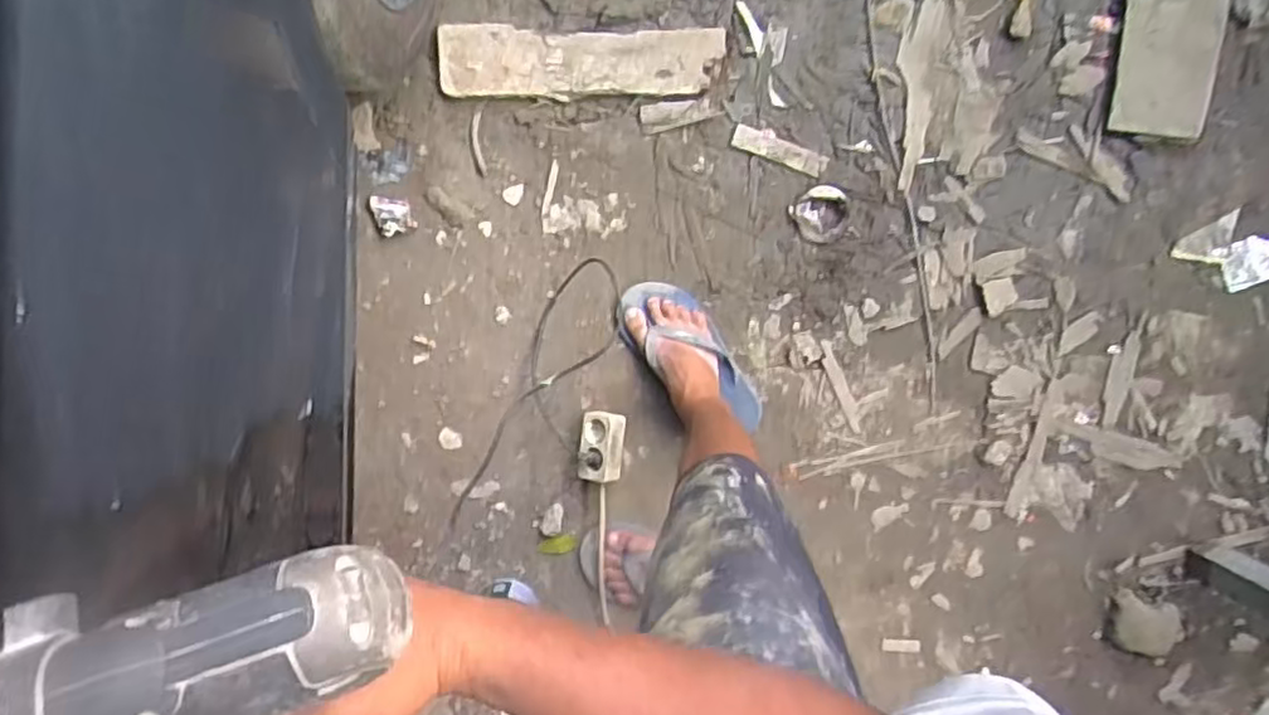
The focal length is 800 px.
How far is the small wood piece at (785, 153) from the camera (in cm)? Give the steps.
Endpoints: (733, 132), (827, 167)
Real size ≈ 15.4 cm
Apparent size = √((827 − 733)² + (167 − 132)²) = 100 px
Depth = focal length × real size ÷ apparent size = 800 × 15.4 ÷ 100 = 123.2 cm
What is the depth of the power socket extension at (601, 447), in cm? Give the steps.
Endpoints: (603, 411), (597, 483)
Real size ≈ 11.3 cm
Apparent size = √((603 − 597)² + (483 − 411)²) = 72 px
Depth = focal length × real size ÷ apparent size = 800 × 11.3 ÷ 72 = 125.6 cm
